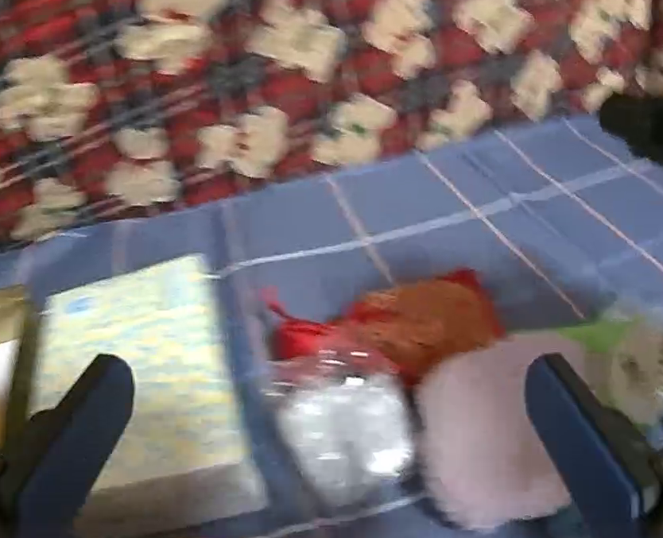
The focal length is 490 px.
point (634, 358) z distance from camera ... 17.5 cm
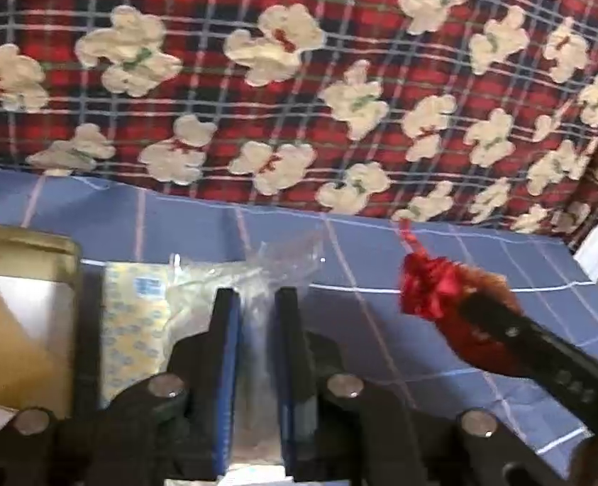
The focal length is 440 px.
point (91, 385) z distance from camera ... 17.2 cm
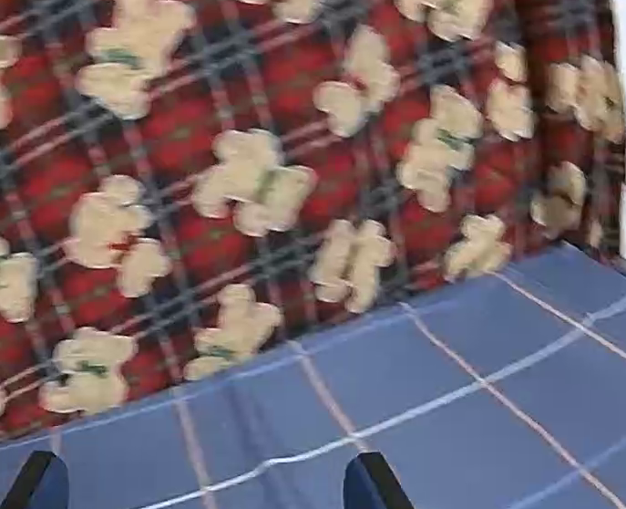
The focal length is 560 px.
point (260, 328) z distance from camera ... 39.8 cm
